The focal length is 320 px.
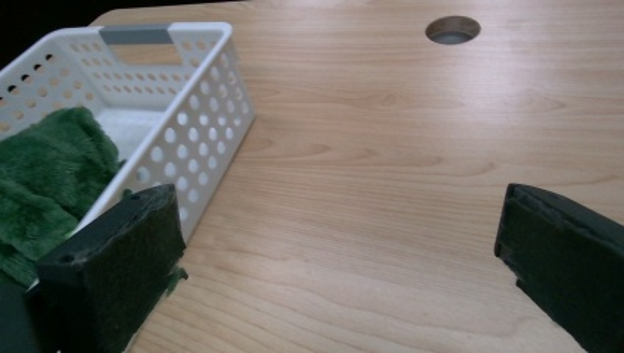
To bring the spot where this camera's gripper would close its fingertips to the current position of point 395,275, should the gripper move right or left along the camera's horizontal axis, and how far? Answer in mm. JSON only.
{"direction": "right", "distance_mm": 40}

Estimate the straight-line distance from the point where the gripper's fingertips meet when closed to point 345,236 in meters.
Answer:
0.100

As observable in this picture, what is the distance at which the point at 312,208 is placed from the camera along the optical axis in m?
0.225

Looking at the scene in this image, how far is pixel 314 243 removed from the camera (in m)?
0.209

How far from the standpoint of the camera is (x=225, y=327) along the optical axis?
189 mm

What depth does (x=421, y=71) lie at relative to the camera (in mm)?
285

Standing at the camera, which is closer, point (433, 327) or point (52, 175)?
point (433, 327)

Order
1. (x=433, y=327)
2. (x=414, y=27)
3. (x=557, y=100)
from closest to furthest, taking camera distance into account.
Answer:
(x=433, y=327)
(x=557, y=100)
(x=414, y=27)

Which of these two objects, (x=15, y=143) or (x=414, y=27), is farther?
(x=414, y=27)

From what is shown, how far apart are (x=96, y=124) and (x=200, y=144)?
79 millimetres

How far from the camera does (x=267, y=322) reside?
0.185 meters

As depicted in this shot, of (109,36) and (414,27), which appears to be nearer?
(109,36)

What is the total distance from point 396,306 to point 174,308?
138 millimetres

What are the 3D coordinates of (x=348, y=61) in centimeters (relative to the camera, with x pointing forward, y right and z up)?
(31.7, 3.7, 11.6)

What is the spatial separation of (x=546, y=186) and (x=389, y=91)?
0.138m

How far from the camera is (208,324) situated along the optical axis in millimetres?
192

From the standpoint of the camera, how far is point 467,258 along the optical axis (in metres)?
0.183

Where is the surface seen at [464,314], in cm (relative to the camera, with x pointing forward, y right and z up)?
(16.7, 8.1, -7.2)

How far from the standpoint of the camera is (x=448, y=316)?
168mm

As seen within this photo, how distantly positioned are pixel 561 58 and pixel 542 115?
7.2 cm

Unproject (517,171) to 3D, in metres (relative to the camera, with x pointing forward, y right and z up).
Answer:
(0.209, 0.136, 0.004)

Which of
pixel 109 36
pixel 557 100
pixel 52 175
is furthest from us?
pixel 109 36

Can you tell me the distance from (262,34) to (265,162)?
0.203m

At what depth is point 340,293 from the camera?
0.187 meters

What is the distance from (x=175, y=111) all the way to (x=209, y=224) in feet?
0.284

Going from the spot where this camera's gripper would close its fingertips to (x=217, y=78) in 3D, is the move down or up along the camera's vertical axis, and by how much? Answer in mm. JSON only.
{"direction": "up", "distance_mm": 79}

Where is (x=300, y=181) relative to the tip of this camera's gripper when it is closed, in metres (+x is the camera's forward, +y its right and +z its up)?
(0.129, -0.016, 0.005)
